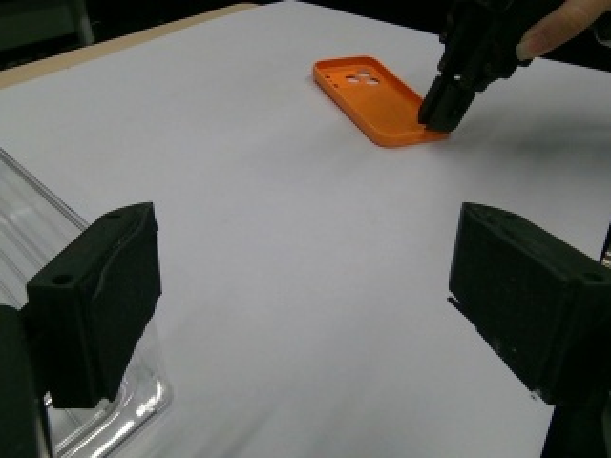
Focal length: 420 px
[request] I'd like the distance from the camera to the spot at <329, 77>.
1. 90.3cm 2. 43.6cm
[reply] 2
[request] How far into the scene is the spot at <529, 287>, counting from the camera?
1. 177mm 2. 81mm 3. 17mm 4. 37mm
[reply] 2
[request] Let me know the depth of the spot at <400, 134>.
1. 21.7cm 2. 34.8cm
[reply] 2
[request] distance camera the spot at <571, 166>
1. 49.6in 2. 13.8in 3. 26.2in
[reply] 2
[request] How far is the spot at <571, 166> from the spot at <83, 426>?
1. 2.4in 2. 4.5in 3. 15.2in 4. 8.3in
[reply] 3
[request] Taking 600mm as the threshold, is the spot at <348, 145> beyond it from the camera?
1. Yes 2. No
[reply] 2
